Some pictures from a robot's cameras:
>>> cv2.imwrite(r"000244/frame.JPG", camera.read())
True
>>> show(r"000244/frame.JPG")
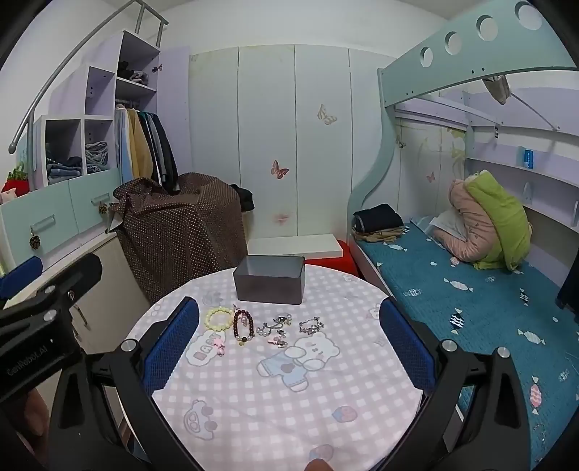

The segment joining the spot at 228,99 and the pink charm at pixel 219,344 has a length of 1.509 meters.
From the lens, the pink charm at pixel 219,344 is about 0.345 meters away.
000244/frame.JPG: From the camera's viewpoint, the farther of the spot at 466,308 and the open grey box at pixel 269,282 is the spot at 466,308.
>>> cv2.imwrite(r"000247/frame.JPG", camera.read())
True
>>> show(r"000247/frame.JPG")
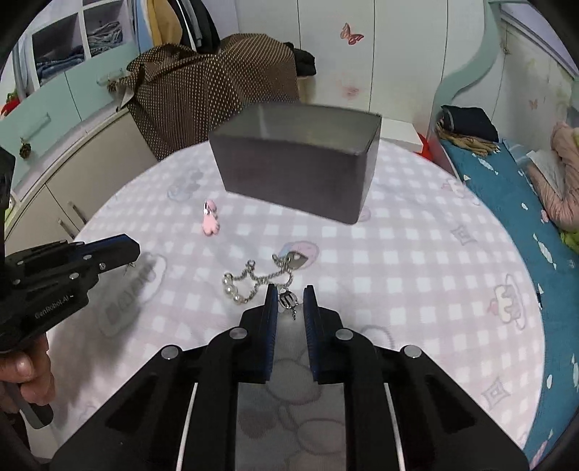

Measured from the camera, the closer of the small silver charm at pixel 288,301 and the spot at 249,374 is the spot at 249,374.
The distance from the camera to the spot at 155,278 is 0.166 meters.
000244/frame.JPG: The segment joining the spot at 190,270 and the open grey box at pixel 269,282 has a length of 0.565 meters.
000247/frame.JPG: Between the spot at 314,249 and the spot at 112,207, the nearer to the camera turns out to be the spot at 314,249.
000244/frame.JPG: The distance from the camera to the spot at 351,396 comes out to 0.242 meters.
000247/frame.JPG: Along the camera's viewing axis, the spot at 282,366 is 0.119 meters out.
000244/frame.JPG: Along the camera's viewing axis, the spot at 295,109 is 1.350 meters out.
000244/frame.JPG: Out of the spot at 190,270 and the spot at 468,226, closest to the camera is the spot at 190,270.
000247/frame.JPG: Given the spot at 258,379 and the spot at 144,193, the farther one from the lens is the spot at 144,193.
